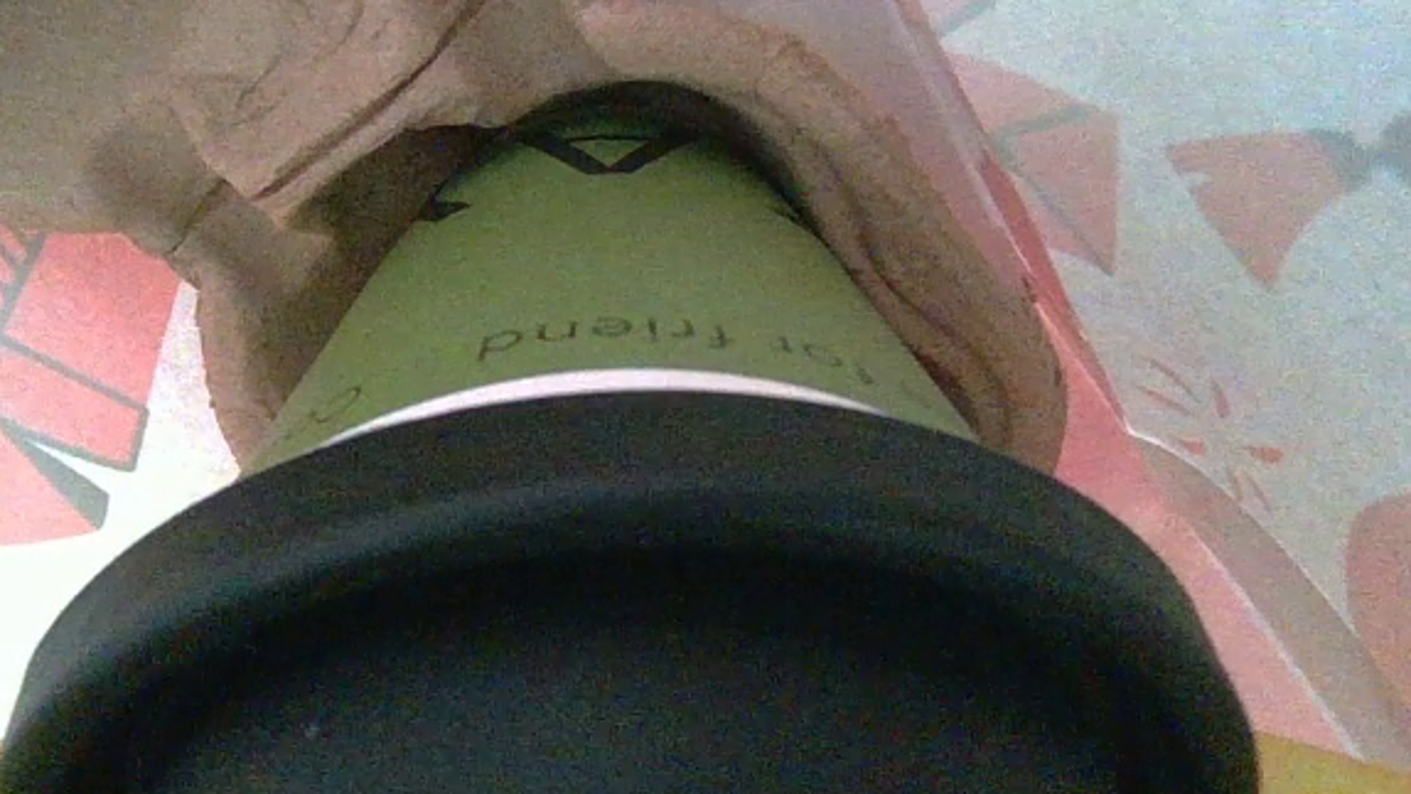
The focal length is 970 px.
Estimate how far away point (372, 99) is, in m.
0.118
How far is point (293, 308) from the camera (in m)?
0.142
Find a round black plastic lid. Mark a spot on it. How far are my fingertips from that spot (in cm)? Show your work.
Where the fingertips would meet: pixel (631, 744), depth ≈ 9.3 cm
Round black plastic lid: pixel (534, 608), depth ≈ 5.6 cm
Ahead = object depth - fingertip depth = 5.6 - 9.3 = -3.7 cm
Right of the fingertips ≈ -0.6 cm
Down from the fingertips ≈ -2.2 cm
Distance = √(ahead² + right² + down²) = √((-3.7)² + (-0.6)² + (-2.2)²) = 4.3 cm
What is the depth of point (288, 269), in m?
0.138
